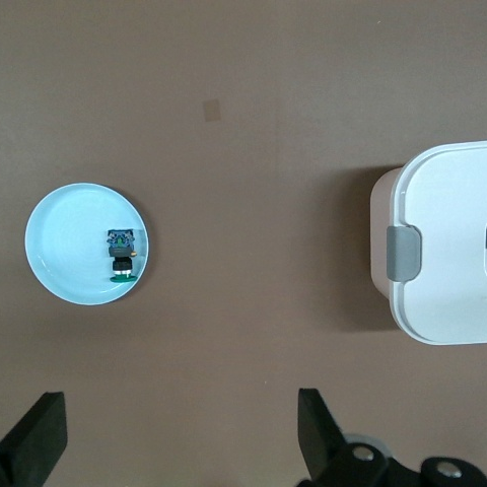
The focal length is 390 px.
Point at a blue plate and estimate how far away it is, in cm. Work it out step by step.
Pixel: (67, 248)
Endpoints: (86, 183), (86, 304)
Apparent size = 304 - 183 = 121 px
Physical size ~ 18.5 cm
Distance = focal length * physical size / apparent size = 390 * 18.5 / 121 = 59.6 cm
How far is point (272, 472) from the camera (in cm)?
66.9
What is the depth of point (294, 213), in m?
0.59
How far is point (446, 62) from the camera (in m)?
0.56
